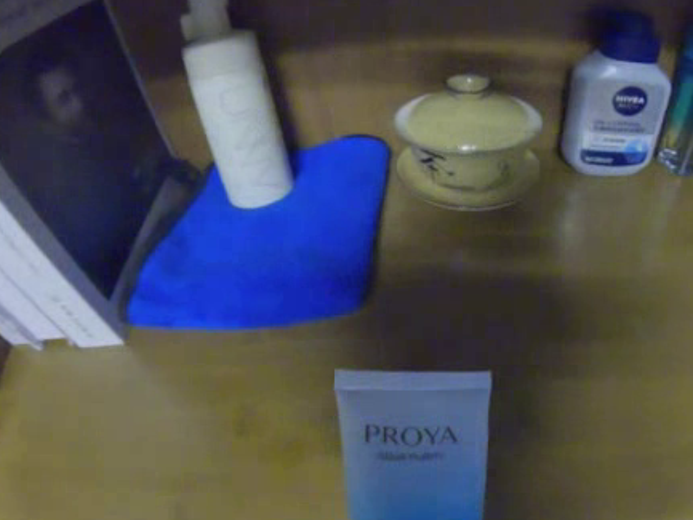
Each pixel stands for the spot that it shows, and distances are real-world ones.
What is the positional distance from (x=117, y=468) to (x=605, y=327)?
9.47 inches

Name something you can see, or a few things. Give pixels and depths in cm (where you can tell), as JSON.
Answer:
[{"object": "pump bottle", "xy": [236, 96]}, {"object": "wooden bench", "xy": [668, 384], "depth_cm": 18.8}, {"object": "lidded cup", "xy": [468, 144]}, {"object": "blue cloth", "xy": [268, 256]}]

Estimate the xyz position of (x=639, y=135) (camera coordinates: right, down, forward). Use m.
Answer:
(0.174, -0.099, 0.275)

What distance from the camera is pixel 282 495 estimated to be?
0.183 metres

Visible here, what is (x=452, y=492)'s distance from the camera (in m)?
0.111

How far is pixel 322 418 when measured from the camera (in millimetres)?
205

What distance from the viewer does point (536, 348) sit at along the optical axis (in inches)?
8.40

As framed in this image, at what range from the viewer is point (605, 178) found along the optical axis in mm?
298

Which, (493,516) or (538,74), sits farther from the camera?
(538,74)

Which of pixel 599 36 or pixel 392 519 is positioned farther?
pixel 599 36

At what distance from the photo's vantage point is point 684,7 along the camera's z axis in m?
0.232

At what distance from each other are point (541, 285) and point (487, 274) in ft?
0.091

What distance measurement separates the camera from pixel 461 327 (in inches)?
8.99

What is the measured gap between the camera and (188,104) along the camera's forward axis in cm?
32.4

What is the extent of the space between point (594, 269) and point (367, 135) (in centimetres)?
17.6

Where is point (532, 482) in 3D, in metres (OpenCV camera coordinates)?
(0.069, 0.095, 0.169)

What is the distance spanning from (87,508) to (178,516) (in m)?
0.052

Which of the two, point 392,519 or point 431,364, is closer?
point 392,519
